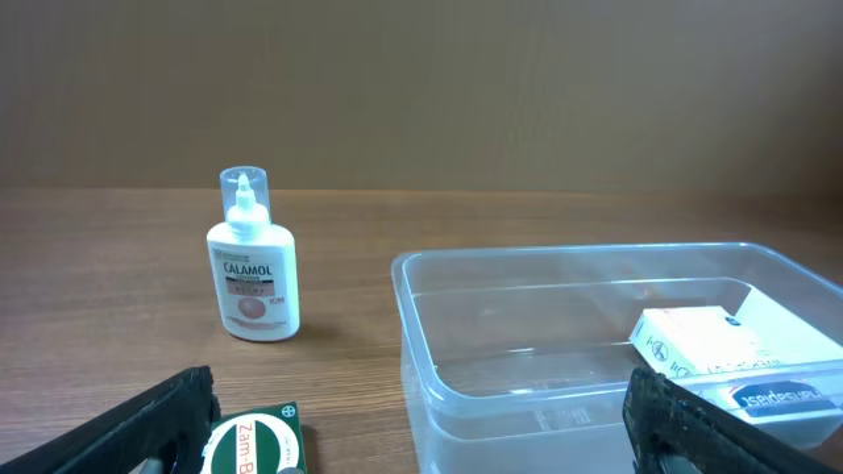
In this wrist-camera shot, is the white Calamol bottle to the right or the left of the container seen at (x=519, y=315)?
Left
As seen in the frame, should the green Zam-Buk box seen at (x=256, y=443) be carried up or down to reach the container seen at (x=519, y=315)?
Up
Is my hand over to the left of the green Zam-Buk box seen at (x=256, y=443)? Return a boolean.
False
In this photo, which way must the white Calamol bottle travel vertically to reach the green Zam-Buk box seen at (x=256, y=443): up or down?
Down
